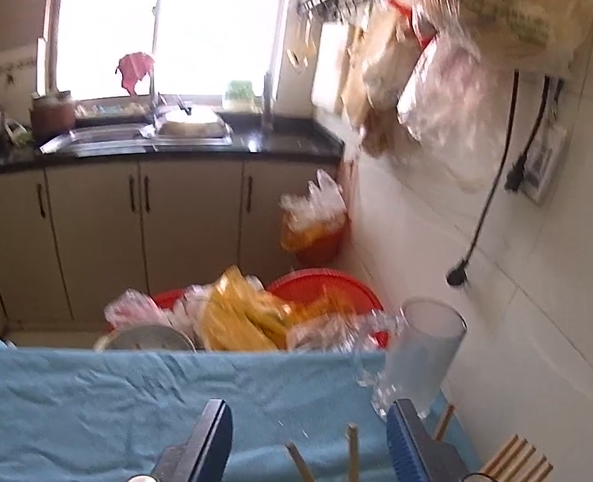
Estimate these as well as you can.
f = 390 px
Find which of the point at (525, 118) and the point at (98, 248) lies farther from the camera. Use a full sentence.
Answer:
Between the point at (525, 118) and the point at (98, 248), the object deeper in the scene is the point at (98, 248).
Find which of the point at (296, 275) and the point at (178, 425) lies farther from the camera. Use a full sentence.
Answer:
Between the point at (296, 275) and the point at (178, 425), the object deeper in the scene is the point at (296, 275).
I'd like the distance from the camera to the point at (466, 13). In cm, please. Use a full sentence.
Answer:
Looking through the camera, the point at (466, 13) is about 37.7 centimetres away.
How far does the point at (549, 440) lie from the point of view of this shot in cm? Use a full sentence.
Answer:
The estimated depth of the point at (549, 440) from the camera is 39.9 centimetres.
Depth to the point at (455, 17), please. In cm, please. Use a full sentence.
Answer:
The point at (455, 17) has a depth from the camera of 39.6 centimetres.
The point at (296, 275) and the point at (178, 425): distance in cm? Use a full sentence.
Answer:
The estimated distance from the point at (178, 425) to the point at (296, 275) is 58.3 centimetres.
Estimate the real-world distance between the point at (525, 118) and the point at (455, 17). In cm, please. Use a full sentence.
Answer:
A straight line from the point at (525, 118) to the point at (455, 17) would be 19.1 centimetres long.
